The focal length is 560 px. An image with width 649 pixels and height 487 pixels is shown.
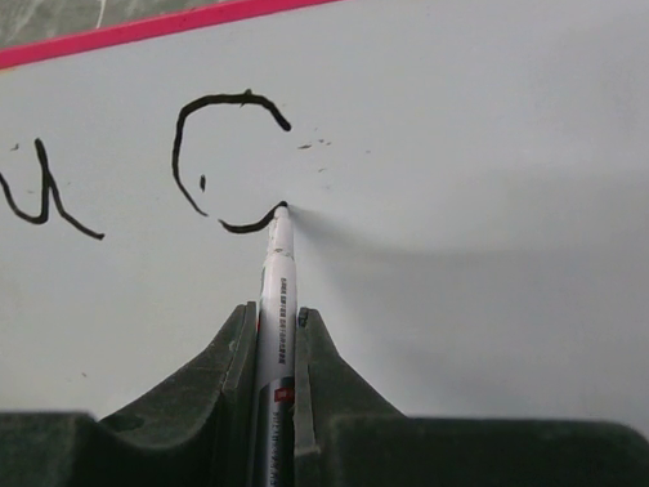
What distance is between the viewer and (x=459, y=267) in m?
0.201

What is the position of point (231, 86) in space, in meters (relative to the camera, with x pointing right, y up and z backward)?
(-0.031, 0.052, -0.184)

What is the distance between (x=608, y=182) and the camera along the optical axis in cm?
18.4

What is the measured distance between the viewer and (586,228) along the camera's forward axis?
19.0 centimetres

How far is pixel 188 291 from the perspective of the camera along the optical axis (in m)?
0.216

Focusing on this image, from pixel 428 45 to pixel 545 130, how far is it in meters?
0.046

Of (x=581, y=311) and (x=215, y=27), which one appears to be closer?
(x=215, y=27)

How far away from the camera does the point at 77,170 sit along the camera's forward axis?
0.652 feet

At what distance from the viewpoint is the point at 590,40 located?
0.168 m

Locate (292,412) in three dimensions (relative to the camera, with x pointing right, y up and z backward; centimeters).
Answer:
(-0.6, -3.2, -10.5)

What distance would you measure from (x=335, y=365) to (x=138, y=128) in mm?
129

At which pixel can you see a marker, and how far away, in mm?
(276, 280), 149 mm

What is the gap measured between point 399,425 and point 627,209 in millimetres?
180

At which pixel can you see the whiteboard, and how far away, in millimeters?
(544, 174), 185 millimeters

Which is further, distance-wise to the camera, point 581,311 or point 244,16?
point 581,311

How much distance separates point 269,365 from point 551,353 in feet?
0.441

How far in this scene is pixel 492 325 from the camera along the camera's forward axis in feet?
0.684

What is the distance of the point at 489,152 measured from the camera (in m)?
0.184

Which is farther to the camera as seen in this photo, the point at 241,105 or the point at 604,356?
the point at 604,356
